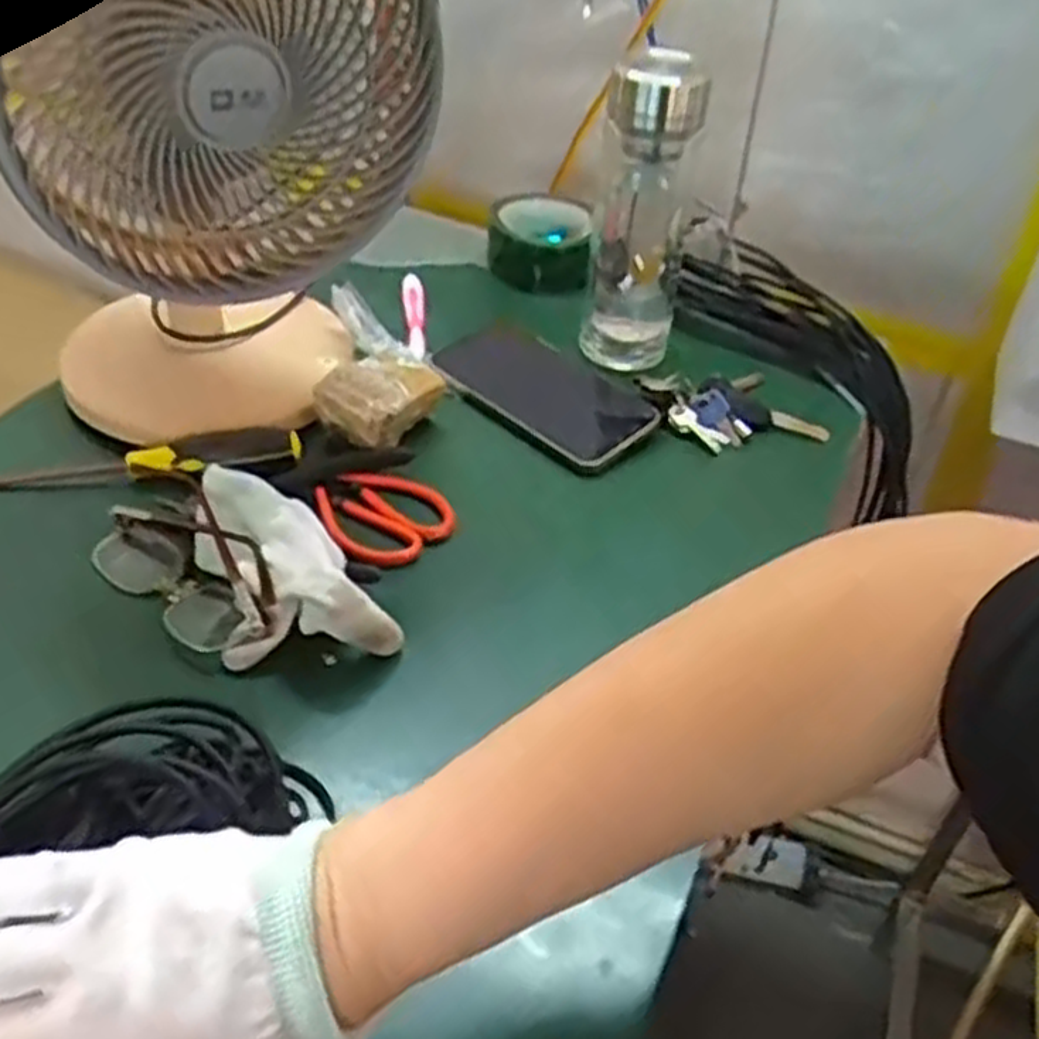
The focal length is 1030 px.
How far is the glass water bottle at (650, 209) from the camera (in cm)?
71.9
